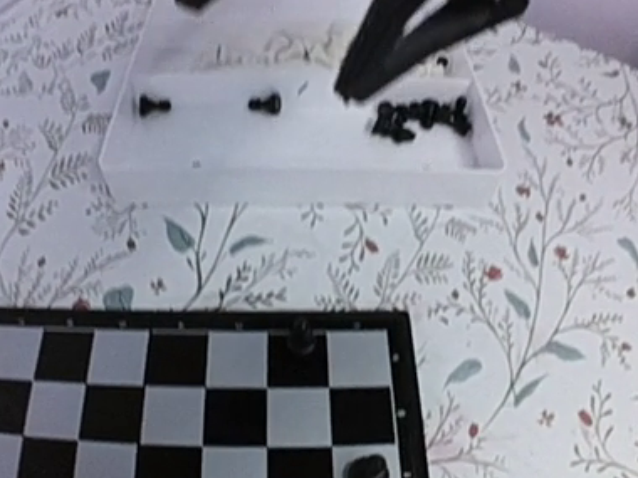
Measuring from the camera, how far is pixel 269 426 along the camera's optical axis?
0.270 m

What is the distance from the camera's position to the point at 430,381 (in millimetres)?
306

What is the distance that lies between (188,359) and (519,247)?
223 mm

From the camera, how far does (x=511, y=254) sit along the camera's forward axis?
36.2cm

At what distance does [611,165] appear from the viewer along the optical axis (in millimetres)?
422

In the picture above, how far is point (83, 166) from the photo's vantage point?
0.390m

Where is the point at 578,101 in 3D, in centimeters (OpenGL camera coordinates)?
(23.2, 12.5, -46.8)

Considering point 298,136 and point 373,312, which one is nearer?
point 373,312

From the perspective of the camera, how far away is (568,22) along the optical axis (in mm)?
575

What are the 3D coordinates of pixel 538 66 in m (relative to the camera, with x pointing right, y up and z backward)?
(0.205, 0.164, -0.497)

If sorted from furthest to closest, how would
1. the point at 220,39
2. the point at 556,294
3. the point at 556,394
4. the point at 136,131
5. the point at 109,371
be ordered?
the point at 220,39, the point at 136,131, the point at 556,294, the point at 556,394, the point at 109,371

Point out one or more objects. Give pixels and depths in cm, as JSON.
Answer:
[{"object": "white tray", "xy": [303, 173], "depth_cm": 35.9}, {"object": "board", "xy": [135, 433], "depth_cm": 26.3}]

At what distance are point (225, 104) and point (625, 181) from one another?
12.63 inches

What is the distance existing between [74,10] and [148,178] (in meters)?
0.293

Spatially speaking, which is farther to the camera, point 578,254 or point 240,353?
point 578,254

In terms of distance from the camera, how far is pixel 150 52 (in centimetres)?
45.2

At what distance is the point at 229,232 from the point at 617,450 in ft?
0.890

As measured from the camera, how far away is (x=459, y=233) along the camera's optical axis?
1.213ft
